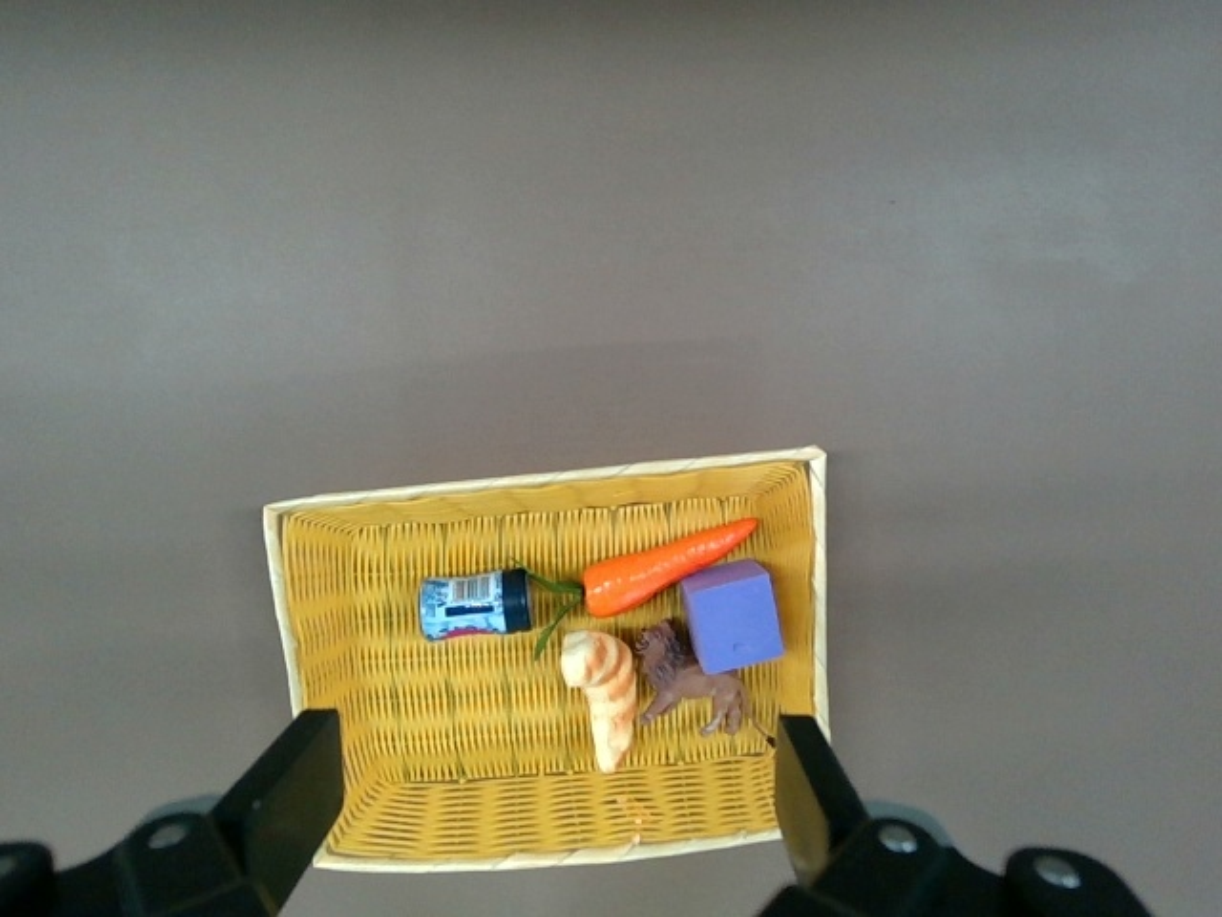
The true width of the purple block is 6.3 cm.
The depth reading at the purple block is 52.1 cm.
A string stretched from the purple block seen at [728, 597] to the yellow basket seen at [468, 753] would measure 25.2 cm.
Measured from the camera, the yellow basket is 59.2 cm away.
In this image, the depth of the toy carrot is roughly 54.6 cm.
